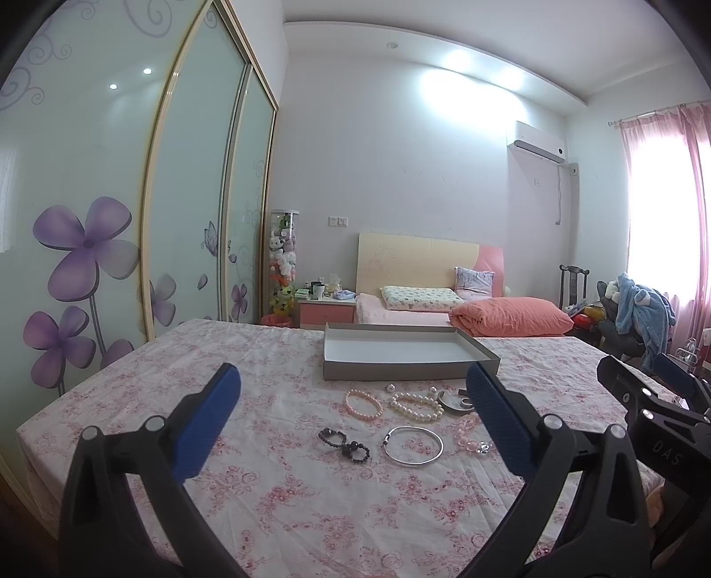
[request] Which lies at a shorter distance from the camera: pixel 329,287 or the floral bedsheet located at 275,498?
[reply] floral bedsheet located at 275,498
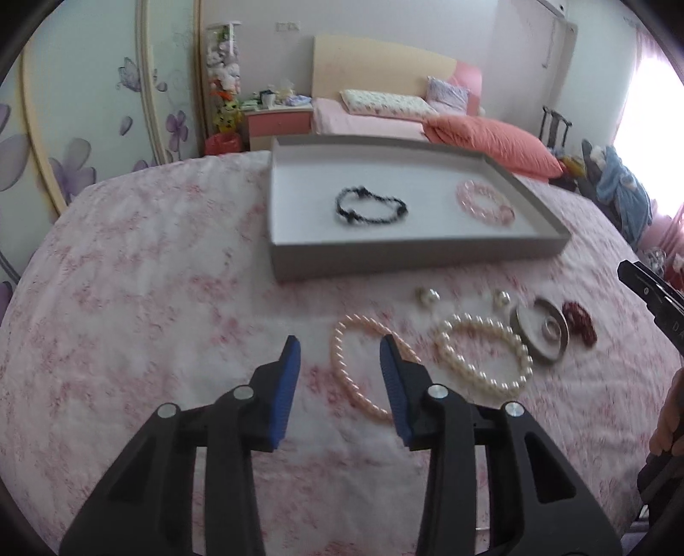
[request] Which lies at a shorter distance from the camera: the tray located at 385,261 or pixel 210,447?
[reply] pixel 210,447
